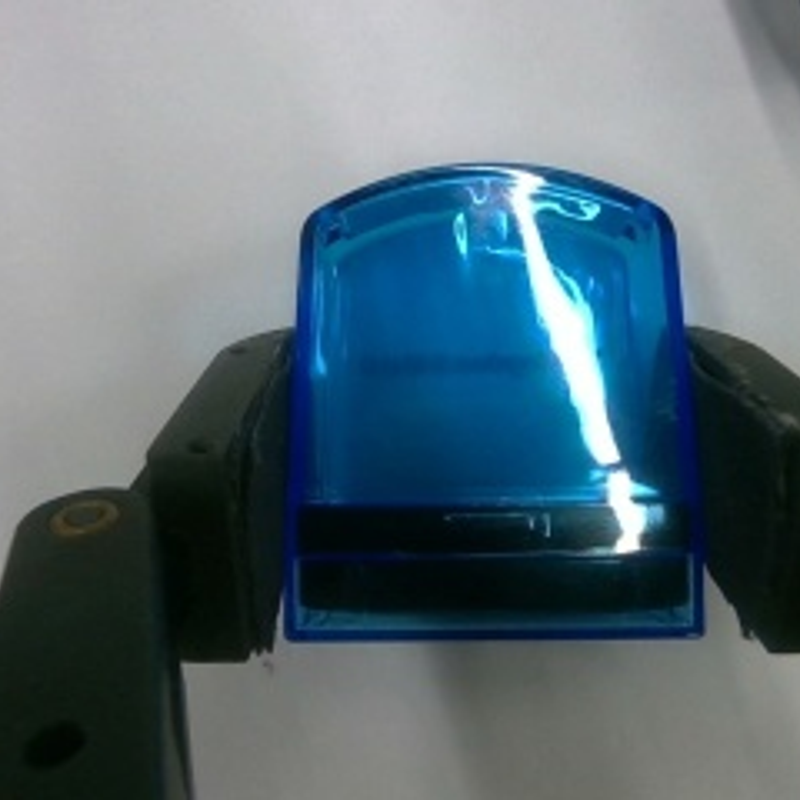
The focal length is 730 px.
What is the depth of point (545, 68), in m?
0.111
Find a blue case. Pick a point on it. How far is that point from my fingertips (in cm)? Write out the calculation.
Where the fingertips would meet: at (486, 441), depth ≈ 11.2 cm
Blue case: at (495, 495), depth ≈ 8.1 cm
Forward = object depth - fingertip depth = 8.1 - 11.2 = -3.1 cm
Right of the fingertips ≈ -0.1 cm
Down from the fingertips ≈ 0.4 cm
Total distance = √(forward² + right² + down²) = √((-3.1)² + (-0.1)² + 0.4²) = 3.1 cm
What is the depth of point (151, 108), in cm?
11.5
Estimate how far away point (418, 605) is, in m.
0.081
